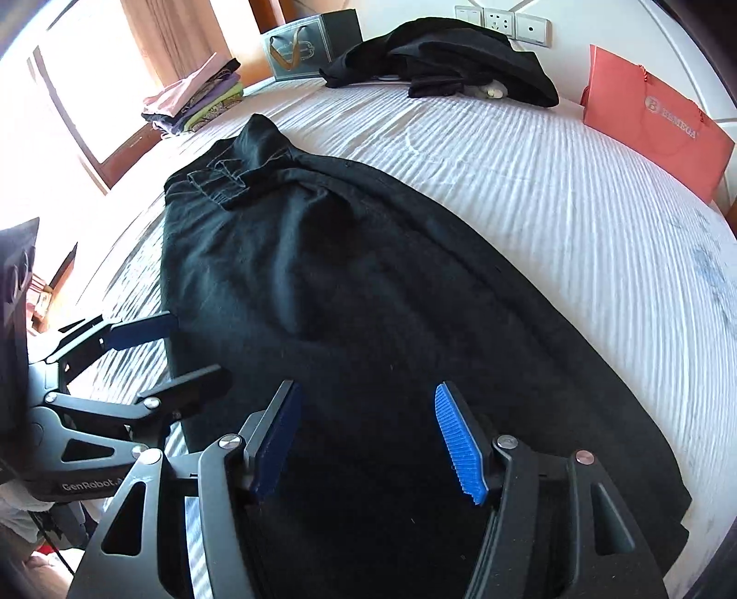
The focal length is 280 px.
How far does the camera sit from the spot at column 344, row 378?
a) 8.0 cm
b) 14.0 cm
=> b
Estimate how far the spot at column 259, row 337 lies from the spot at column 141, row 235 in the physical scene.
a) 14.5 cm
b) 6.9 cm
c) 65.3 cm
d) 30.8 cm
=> d
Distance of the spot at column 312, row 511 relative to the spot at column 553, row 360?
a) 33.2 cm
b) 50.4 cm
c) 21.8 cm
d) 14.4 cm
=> d
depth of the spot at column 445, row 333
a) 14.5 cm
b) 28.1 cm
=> a
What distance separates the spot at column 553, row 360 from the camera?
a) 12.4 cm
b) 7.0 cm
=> a
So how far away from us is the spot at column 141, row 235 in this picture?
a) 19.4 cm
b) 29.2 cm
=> b
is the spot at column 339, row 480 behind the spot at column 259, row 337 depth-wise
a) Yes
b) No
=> b
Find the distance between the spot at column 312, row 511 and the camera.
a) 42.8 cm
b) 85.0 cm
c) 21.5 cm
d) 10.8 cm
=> d
